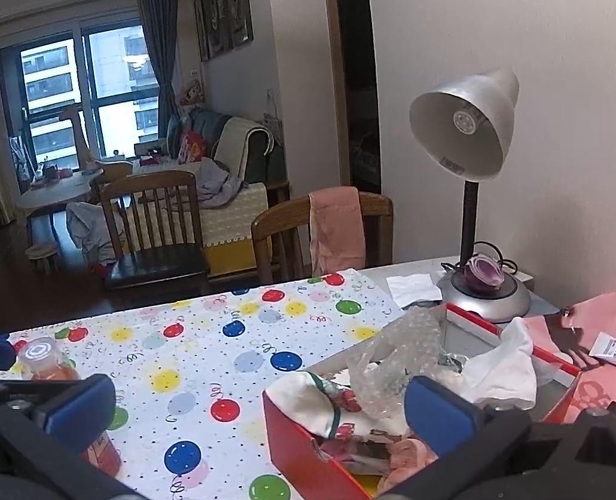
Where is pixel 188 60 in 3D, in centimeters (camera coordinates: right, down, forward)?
(-125.3, -207.3, 440.6)

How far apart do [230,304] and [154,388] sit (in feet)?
0.803

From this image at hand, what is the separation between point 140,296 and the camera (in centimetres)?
160.0

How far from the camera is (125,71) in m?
4.366

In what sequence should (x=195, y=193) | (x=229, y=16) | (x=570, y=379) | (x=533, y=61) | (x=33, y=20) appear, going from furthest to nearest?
1. (x=33, y=20)
2. (x=229, y=16)
3. (x=195, y=193)
4. (x=533, y=61)
5. (x=570, y=379)

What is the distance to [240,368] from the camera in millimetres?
616

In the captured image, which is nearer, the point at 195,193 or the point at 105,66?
the point at 195,193

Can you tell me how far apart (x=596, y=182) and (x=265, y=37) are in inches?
76.19

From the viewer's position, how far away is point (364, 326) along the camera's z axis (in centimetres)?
69.9

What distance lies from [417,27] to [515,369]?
935 millimetres

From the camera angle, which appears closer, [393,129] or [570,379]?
[570,379]

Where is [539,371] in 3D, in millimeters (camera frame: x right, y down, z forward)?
(259, 130, 434)

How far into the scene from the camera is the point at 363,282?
0.832 meters

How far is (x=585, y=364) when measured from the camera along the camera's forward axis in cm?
54.0

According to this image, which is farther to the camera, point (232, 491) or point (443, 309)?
point (443, 309)

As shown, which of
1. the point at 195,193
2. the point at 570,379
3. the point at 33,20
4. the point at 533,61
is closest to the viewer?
the point at 570,379

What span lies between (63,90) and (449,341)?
16.405 feet

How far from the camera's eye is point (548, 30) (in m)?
0.631

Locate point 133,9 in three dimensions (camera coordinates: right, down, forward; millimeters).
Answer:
(-1835, -2678, 4099)

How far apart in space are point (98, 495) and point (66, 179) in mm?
4291

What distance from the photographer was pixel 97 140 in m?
4.465

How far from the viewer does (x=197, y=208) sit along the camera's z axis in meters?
1.953

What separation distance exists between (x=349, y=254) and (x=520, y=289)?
0.651 m
